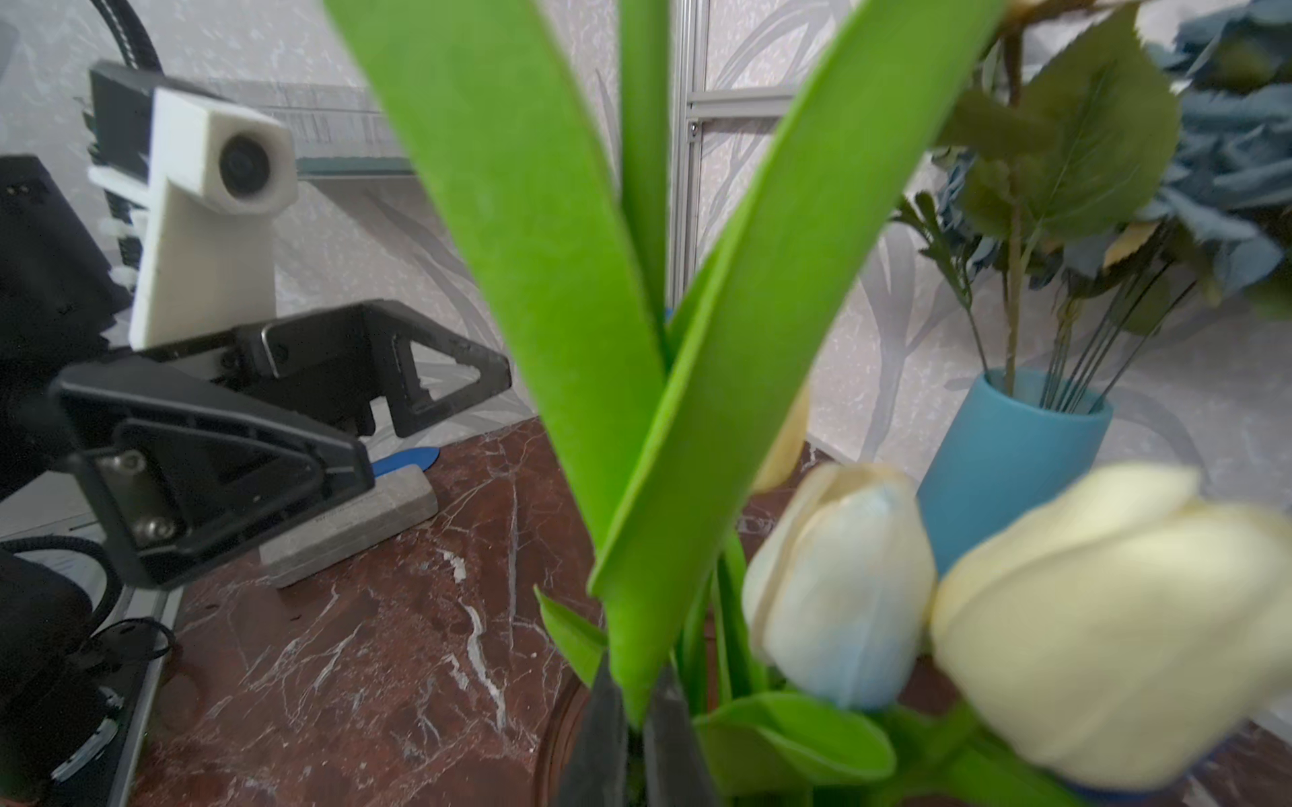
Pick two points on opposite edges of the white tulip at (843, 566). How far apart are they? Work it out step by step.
Physical size ~ 4.1 cm
Edges: (811, 695), (869, 464)
Apparent size = sqrt((869 - 811)**2 + (695 - 464)**2) = 238 px
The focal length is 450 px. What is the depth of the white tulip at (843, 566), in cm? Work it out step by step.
Depth = focal length * physical size / apparent size = 450 * 4.1 / 238 = 7.8 cm
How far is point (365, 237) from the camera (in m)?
0.57
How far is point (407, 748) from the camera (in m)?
0.33
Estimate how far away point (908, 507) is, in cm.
7.8
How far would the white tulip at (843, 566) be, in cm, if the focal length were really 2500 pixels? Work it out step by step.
Depth = focal length * physical size / apparent size = 2500 * 4.1 / 238 = 43.1 cm
